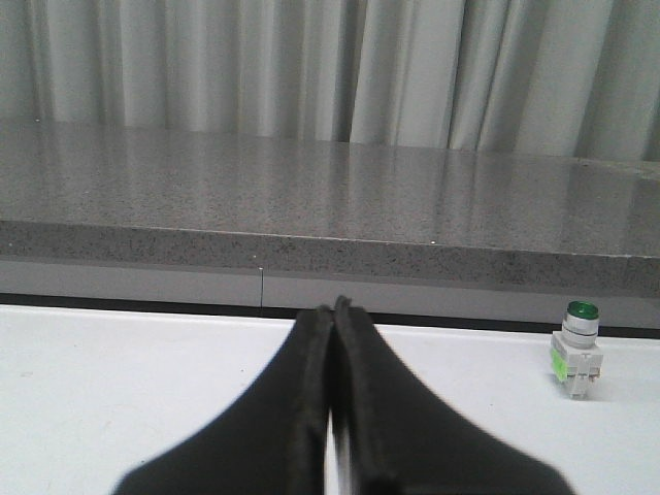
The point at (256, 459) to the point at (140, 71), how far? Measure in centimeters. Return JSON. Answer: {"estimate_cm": 115.6}
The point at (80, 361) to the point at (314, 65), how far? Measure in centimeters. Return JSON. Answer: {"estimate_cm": 81.6}
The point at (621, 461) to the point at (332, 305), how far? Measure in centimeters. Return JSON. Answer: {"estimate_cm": 28.5}
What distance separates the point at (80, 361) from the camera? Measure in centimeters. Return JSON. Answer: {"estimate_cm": 45.1}
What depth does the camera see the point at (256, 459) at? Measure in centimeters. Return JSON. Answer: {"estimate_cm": 6.2}
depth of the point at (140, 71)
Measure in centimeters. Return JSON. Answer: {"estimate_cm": 108.8}
